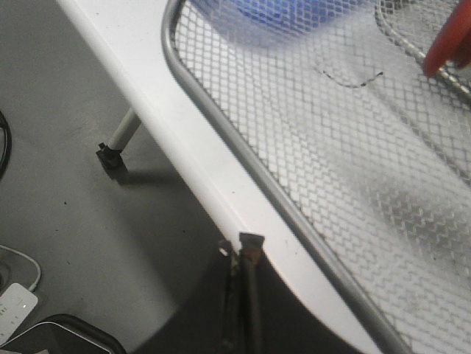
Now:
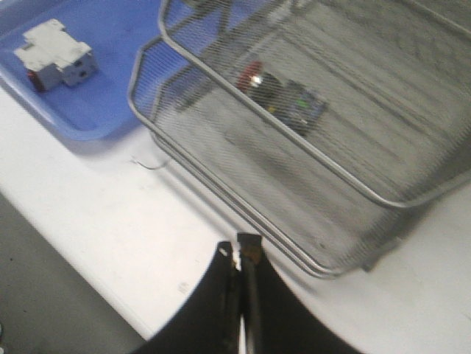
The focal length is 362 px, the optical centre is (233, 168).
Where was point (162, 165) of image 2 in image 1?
[361, 84]
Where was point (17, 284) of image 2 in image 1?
[65, 231]
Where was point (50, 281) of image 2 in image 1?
[100, 236]
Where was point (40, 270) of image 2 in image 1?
[92, 222]
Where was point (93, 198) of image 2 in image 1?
[254, 110]
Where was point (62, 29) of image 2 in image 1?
out of view
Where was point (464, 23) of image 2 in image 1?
out of view
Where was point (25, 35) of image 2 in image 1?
out of view
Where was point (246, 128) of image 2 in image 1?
out of view
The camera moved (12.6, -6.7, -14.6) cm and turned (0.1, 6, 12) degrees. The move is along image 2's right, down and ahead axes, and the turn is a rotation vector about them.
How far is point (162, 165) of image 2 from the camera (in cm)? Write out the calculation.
In image 1: (361, 84)
Lens distortion: small
Corrected for the turn = (361, 84) rotated by (-0.1, -6, -12) degrees = (301, 67)
Shift in x = 301 - 162 = 139 px
Pixels from centre = 301 - 233 = 68 px
Depth = (focal length * move right - pixels from centre * move ahead) / shift = (362 * 12.6 - 68 * (-14.6)) / 139 = (4561.2 - (-992.8)) / 139 = 5554 / 139 = 40.0 cm
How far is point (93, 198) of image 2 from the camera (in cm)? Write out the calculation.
In image 1: (254, 110)
Lens distortion: small
Corrected for the turn = (254, 110) rotated by (-0.1, -6, -12) degrees = (204, 111)
Shift in x = 204 - 93 = 111 px
Pixels from centre = 204 - 233 = -29 px
Depth = (focal length * move right - pixels from centre * move ahead) / shift = (362 * 12.6 - (-29) * (-14.6)) / 111 = (4561.2 - 423.4) / 111 = 4137.8 / 111 = 37.3 cm
